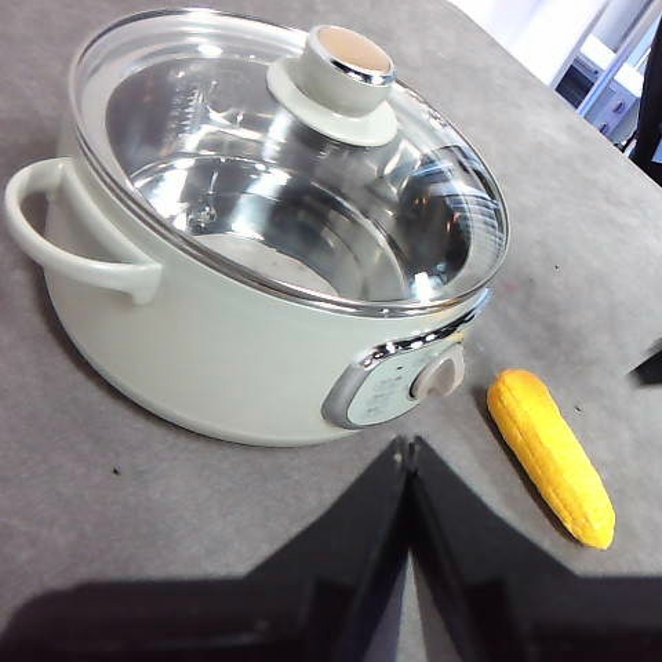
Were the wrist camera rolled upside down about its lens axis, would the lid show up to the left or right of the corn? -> right
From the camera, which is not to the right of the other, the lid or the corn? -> the lid
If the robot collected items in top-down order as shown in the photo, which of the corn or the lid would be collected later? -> the corn
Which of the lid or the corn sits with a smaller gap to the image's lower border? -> the corn
